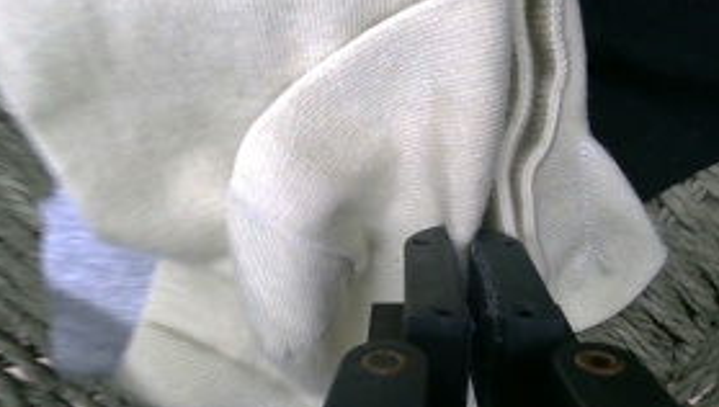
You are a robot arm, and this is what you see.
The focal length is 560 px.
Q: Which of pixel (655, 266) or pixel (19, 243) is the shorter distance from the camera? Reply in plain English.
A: Comparing pixel (655, 266) and pixel (19, 243), the smaller distance from the camera belongs to pixel (655, 266).
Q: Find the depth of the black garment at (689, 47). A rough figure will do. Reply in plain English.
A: Measured from the camera, the black garment at (689, 47) is 5 inches away.
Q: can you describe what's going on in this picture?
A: a black two-fingered gripper is reaching in from the bottom, with its fingers close together at some folded cream knit fabric. there's a bit of light blue fabric on the left and something black, probably fabric, at the top right. a grey woven surface shows around the edges.
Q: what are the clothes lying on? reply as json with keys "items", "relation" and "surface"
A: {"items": "clothes", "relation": "on", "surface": "grey woven material"}
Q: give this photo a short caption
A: gripper at a pile of clothes
